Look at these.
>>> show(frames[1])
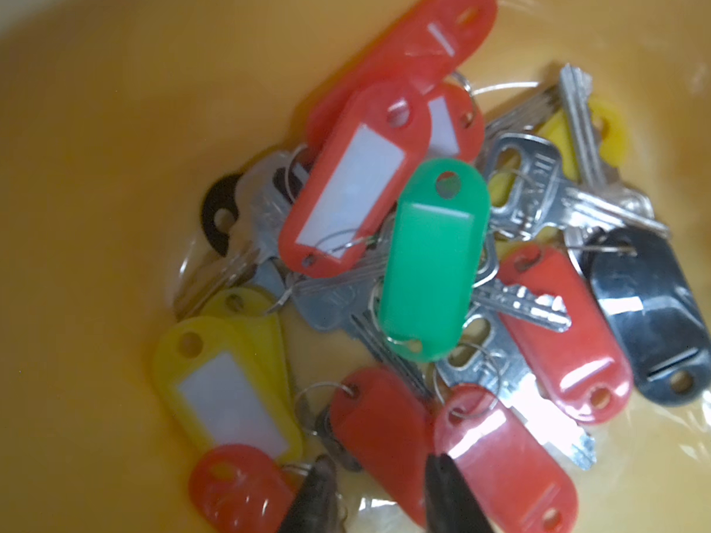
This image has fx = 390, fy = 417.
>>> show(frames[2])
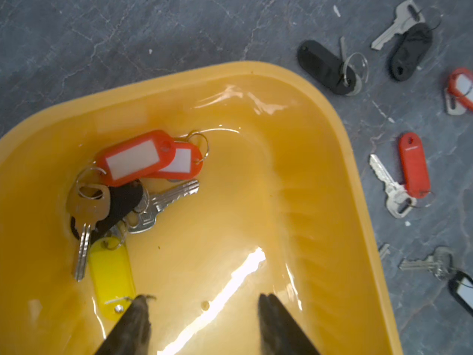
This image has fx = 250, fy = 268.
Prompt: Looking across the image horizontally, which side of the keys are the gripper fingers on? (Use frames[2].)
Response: right

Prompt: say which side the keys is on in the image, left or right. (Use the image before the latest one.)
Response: right

